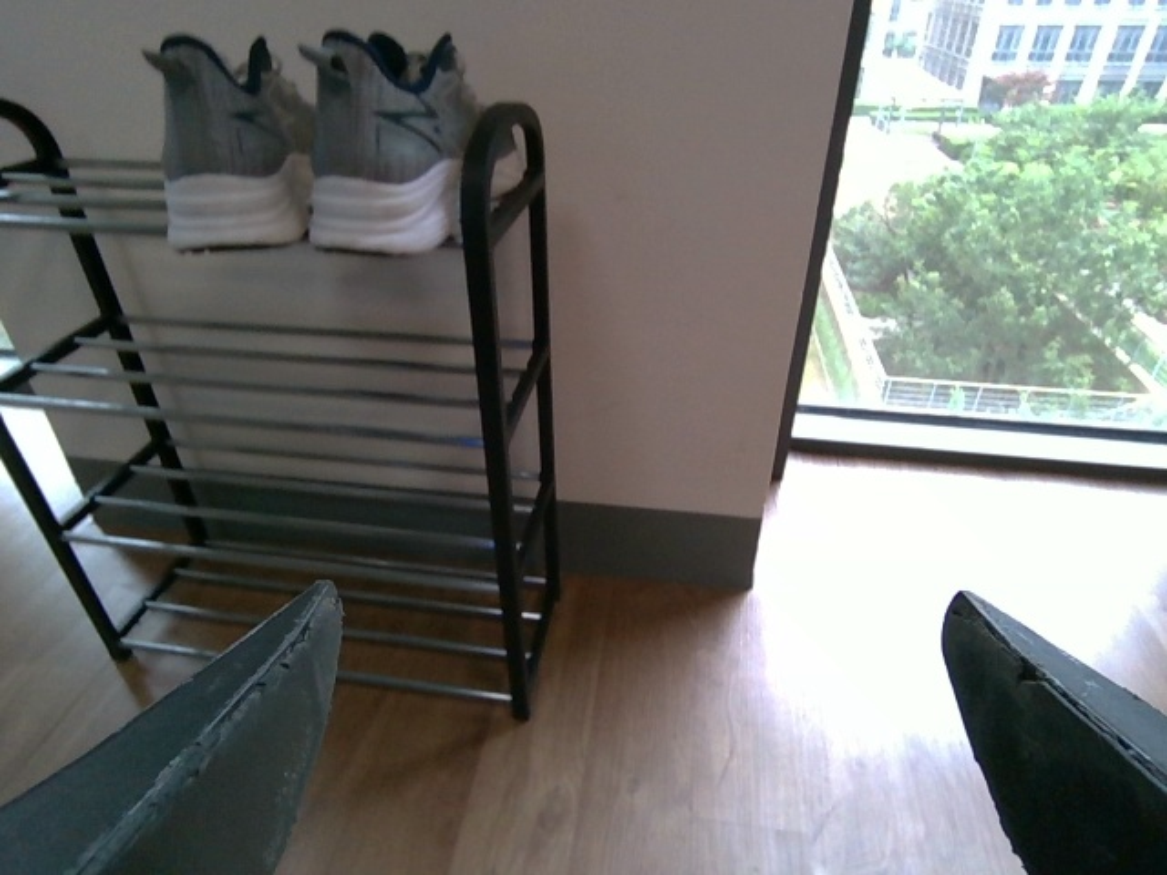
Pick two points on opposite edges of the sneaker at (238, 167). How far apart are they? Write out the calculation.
Physical size ~ 11.2 cm
Opposite edges: (225, 65), (249, 244)
Size in pixels = sqrt((249 - 225)**2 + (244 - 65)**2) = 181 px
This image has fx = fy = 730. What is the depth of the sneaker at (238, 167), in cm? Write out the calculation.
Distance = focal length * physical size / size in pixels = 730 * 11.2 / 181 = 45.2 cm
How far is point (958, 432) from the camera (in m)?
1.166
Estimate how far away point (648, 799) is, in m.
0.680
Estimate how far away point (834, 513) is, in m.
1.042
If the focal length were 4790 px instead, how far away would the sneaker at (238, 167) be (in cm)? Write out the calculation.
Distance = focal length * physical size / size in pixels = 4790 * 11.2 / 181 = 296.4 cm
